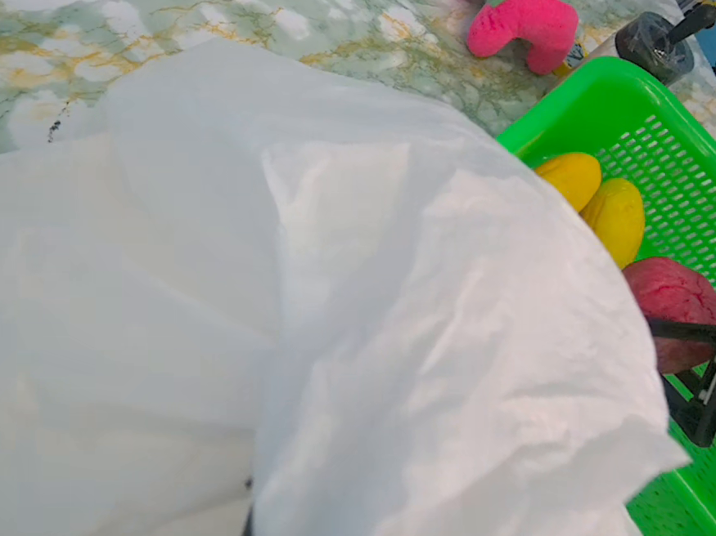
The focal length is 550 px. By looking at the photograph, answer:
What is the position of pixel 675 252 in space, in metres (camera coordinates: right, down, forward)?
(0.276, -0.018, 0.533)

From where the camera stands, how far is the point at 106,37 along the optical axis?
35.5 cm

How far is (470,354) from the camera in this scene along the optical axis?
0.271 feet

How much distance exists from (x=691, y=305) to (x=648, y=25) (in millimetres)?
228

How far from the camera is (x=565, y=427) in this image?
8.6 cm

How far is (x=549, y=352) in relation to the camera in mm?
87

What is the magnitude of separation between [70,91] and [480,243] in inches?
13.28

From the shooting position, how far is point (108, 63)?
1.150ft

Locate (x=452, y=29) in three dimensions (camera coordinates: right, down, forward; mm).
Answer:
(91, -222, 530)

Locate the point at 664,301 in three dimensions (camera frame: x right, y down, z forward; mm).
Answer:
(196, 16, 396)

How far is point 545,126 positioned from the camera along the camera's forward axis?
15.50 inches

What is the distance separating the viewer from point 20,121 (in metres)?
0.31

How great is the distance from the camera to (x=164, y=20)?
38.1cm

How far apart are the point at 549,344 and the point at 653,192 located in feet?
1.62

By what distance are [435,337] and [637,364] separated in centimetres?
3.3

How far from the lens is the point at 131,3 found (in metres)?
0.37

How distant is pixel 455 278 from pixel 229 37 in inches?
14.91
